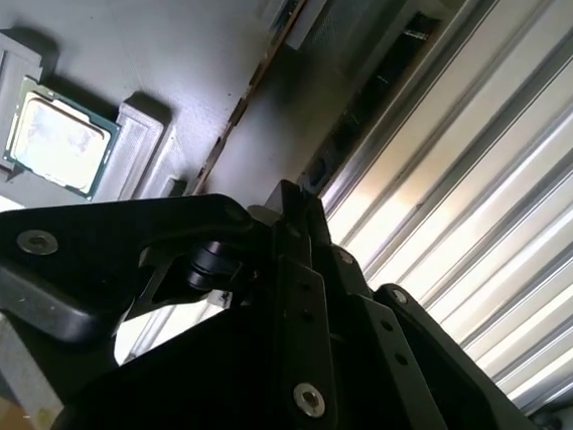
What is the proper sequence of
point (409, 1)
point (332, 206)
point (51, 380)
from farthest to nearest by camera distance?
point (332, 206), point (409, 1), point (51, 380)

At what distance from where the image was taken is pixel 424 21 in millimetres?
124

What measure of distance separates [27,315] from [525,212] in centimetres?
20.3

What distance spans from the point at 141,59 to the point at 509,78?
14.6 centimetres

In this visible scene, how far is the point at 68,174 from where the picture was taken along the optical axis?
0.159 meters

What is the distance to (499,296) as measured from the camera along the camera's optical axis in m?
0.216

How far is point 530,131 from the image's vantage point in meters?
0.172

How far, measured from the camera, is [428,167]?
180mm

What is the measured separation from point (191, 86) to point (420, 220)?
0.121 metres

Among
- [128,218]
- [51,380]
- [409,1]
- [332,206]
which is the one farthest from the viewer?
[332,206]

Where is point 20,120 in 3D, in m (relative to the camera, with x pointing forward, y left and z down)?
(0.150, 0.102, -0.036)

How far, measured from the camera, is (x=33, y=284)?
0.211ft

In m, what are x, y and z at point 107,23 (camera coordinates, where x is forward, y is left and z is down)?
(0.144, 0.065, -0.070)

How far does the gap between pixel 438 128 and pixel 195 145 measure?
0.103m

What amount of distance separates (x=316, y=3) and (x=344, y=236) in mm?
105

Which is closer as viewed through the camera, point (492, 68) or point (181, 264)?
point (181, 264)

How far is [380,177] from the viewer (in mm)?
182

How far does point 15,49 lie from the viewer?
0.458ft

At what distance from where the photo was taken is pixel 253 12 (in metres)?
0.142

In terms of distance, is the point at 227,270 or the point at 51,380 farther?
the point at 227,270

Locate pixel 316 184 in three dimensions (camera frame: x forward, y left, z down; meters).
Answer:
(0.149, -0.011, -0.011)

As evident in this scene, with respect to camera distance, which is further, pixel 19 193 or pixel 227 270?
pixel 19 193

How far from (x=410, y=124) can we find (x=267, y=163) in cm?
6.3
